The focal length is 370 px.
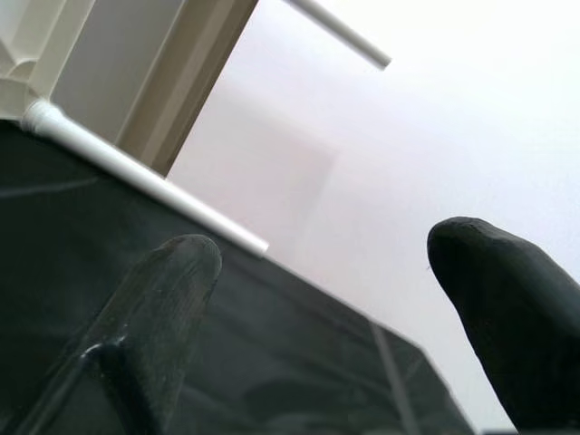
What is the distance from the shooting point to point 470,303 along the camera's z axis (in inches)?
3.26

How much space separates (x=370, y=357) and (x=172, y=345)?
45.8 cm

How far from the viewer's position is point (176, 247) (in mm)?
84

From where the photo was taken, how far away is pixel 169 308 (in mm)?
68

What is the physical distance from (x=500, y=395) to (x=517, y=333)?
1.5 cm

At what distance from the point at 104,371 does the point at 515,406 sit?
0.242 ft

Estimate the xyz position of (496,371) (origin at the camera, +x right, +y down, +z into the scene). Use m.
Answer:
(0.042, 0.032, 0.074)

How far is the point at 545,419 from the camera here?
62 millimetres

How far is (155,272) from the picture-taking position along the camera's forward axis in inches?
2.89

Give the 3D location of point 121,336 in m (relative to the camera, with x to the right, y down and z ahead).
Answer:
(-0.027, 0.020, 0.058)

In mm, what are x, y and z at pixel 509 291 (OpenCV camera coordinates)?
(42, 15, 70)

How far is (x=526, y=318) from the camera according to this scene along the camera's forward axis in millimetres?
66

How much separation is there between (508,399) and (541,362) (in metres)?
0.013

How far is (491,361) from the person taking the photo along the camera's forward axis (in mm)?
75

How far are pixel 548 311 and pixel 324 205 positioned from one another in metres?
0.653

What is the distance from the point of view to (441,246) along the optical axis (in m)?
0.096

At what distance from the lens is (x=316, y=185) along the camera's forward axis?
710mm
